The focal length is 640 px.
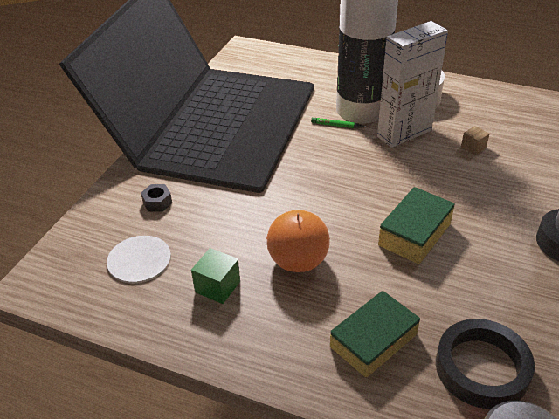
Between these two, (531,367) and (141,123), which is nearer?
(531,367)

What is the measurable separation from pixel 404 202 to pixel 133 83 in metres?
0.471

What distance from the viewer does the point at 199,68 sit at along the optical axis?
3.901 feet

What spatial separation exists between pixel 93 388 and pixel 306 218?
1200 millimetres

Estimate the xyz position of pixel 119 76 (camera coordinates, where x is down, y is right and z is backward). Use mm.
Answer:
(-208, -250, -1002)

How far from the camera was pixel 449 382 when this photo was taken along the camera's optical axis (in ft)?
2.306

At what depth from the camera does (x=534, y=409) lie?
0.653 meters

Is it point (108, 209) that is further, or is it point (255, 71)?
point (255, 71)

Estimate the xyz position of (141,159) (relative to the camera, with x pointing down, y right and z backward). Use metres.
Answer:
(-0.079, -0.218, -1.012)

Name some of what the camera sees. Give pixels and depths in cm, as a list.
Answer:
- laptop (182, 101): 113.0 cm
- cube (474, 140): 100.8 cm

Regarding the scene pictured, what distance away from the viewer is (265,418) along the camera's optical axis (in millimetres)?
721

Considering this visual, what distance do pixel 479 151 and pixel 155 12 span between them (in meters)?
0.591

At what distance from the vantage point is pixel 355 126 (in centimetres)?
107.7

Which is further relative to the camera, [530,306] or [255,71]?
[255,71]

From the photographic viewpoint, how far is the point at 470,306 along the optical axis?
797 mm

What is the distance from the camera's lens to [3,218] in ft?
7.518

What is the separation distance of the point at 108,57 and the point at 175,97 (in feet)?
0.503

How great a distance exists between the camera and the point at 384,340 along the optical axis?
0.725 m
